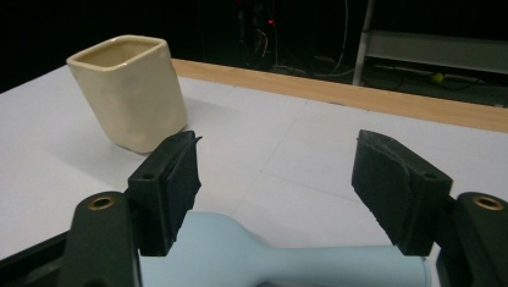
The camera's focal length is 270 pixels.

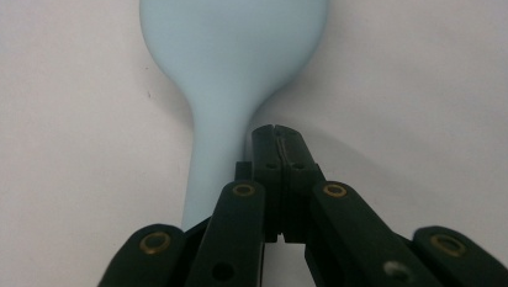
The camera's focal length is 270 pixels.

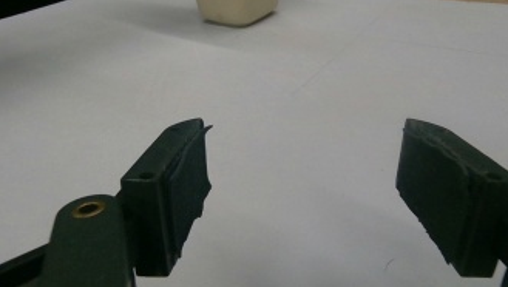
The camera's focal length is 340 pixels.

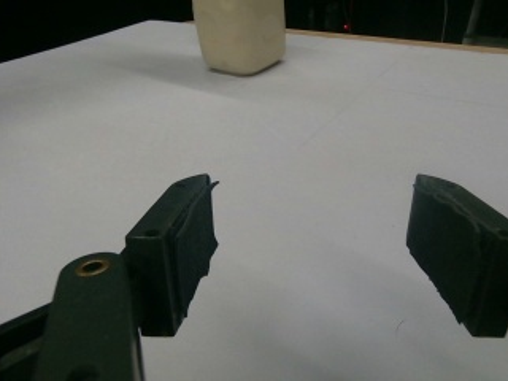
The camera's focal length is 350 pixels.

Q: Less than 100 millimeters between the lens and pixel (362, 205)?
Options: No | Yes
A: No
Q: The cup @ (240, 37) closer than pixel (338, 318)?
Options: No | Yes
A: No
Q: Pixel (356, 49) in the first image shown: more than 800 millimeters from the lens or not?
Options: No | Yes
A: Yes
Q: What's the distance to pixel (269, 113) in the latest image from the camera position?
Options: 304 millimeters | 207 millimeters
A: 304 millimeters
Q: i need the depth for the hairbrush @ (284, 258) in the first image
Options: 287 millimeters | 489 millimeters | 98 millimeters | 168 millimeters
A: 168 millimeters
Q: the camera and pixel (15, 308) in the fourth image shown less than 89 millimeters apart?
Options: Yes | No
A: No
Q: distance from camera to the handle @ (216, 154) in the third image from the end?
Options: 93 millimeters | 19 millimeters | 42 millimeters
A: 93 millimeters
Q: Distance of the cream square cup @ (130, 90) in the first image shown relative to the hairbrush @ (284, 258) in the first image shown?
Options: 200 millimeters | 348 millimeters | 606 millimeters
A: 200 millimeters
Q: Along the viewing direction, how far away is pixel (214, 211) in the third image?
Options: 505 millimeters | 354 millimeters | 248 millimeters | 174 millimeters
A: 174 millimeters
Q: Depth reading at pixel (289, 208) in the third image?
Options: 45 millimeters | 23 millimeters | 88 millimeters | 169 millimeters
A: 169 millimeters
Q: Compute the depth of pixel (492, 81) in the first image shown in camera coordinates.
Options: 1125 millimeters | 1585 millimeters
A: 1585 millimeters
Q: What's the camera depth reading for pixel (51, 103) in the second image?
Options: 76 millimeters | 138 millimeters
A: 138 millimeters
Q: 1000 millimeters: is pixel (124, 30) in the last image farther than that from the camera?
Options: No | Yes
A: No
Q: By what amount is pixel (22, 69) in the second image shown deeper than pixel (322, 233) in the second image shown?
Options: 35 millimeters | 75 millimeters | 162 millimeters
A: 75 millimeters
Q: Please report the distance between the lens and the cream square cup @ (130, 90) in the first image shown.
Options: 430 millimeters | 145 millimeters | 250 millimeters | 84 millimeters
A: 250 millimeters
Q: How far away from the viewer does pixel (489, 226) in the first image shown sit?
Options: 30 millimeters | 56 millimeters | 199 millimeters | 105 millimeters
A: 56 millimeters
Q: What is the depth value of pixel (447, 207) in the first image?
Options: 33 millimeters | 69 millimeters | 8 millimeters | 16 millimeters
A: 69 millimeters
